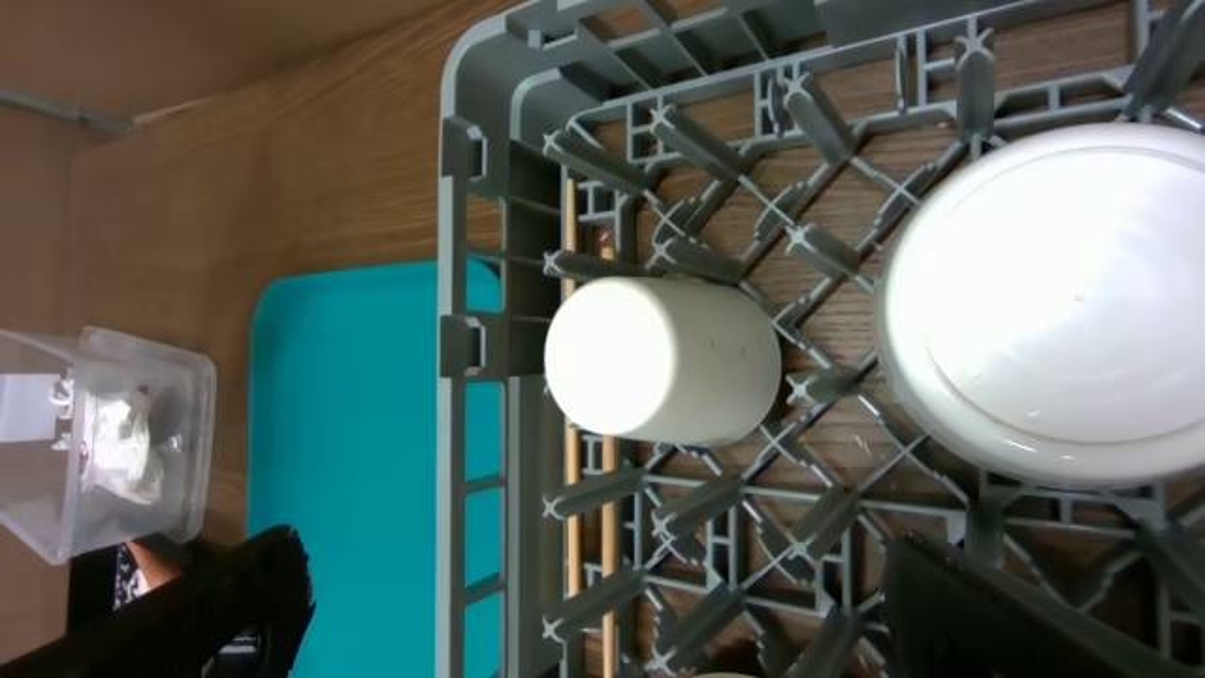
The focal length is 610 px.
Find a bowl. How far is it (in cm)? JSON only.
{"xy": [1055, 304], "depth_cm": 16.8}
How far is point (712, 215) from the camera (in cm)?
31.6
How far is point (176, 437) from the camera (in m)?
0.595
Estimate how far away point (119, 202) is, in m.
0.736
